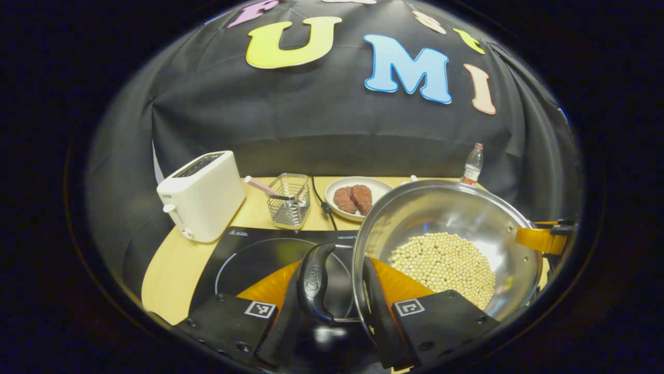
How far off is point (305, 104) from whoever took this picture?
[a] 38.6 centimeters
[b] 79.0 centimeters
a
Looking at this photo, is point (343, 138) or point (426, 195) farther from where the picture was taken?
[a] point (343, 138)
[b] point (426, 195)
a
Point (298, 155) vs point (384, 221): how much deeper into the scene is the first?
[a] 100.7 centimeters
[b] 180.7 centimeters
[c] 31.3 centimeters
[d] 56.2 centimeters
c
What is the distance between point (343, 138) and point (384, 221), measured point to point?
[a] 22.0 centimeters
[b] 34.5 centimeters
b
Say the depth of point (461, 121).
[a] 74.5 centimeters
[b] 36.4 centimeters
b
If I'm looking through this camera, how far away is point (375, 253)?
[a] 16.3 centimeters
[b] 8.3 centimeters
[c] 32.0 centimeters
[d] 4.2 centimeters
a
